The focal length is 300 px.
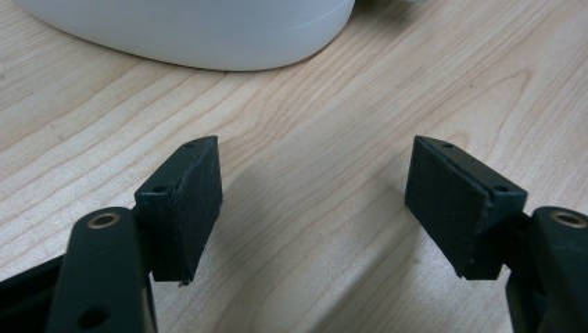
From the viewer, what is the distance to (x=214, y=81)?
0.424 ft

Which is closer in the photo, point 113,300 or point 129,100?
point 113,300

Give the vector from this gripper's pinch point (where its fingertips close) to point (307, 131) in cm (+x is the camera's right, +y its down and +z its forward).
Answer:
(0.0, -0.9, 1.1)

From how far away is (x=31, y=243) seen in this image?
0.323 ft

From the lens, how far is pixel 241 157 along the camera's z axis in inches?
4.47

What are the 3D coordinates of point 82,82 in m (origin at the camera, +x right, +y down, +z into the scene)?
(-0.091, -0.036, 0.128)

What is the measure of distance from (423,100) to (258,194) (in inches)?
3.11

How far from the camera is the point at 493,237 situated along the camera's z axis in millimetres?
61

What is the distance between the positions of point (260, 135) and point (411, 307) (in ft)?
0.26

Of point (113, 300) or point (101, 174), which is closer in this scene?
point (113, 300)

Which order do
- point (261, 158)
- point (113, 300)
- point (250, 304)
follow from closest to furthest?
point (113, 300) < point (250, 304) < point (261, 158)

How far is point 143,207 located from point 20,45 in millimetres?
133

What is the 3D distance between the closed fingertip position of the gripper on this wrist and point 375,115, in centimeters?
3.6

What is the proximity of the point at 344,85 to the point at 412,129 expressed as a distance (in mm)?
34

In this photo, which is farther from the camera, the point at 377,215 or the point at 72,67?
the point at 72,67

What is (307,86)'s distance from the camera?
0.421ft

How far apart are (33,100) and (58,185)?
1.74 inches

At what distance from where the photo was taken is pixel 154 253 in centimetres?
6.9

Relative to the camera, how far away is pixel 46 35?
5.50 inches

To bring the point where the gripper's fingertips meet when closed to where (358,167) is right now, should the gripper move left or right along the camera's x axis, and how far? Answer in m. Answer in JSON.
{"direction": "right", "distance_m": 0.019}

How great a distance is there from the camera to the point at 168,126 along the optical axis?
0.390ft

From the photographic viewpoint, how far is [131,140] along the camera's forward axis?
0.380 ft

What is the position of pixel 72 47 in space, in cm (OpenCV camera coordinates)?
(-10.1, -5.4, 13.7)

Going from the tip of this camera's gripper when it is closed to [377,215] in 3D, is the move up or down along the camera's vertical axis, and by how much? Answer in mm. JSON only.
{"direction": "down", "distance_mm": 22}

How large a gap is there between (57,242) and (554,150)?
18.3cm

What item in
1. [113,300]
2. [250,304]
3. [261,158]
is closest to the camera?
[113,300]

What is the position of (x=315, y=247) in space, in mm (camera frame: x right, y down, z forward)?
(7, 27, 99)
